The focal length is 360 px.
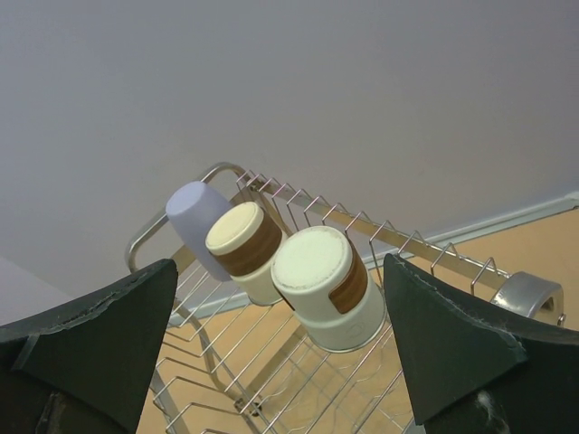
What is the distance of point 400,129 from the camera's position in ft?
1.860

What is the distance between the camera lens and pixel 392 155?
0.600 m

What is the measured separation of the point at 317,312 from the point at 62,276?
817 millimetres

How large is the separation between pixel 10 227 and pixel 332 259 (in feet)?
2.546

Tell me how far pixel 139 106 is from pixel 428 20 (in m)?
0.430

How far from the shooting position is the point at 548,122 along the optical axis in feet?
1.791

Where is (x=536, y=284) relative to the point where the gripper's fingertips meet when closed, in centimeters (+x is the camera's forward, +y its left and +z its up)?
(4.9, -14.3, -1.7)

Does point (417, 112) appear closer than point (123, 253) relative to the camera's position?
Yes

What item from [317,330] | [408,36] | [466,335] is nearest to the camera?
[466,335]

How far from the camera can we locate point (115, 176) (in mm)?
641

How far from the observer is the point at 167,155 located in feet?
2.005

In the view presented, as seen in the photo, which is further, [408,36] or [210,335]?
[210,335]

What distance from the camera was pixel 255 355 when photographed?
0.747m

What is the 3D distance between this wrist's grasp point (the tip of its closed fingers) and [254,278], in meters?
0.195

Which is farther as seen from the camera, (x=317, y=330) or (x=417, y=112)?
(x=417, y=112)

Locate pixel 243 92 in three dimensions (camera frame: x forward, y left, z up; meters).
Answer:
(0.530, 0.070, 0.189)

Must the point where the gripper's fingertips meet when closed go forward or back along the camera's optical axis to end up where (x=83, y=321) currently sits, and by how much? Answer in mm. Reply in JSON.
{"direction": "back", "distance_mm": 65}

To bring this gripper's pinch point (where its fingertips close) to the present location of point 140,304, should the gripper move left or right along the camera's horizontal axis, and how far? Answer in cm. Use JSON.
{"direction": "left", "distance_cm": 4.3}

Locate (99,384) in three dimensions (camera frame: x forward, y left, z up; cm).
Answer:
(9.1, 4.9, -4.2)

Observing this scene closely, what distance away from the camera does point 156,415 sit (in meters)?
0.759

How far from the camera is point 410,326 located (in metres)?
0.115

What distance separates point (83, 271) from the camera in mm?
835

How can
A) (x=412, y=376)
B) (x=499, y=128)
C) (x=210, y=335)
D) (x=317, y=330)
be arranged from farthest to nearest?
1. (x=210, y=335)
2. (x=499, y=128)
3. (x=317, y=330)
4. (x=412, y=376)

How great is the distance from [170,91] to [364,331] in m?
0.442

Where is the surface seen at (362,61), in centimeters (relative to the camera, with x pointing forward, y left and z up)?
(50.1, -10.0, 22.4)

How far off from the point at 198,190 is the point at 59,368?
308mm

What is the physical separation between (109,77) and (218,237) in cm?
34.4
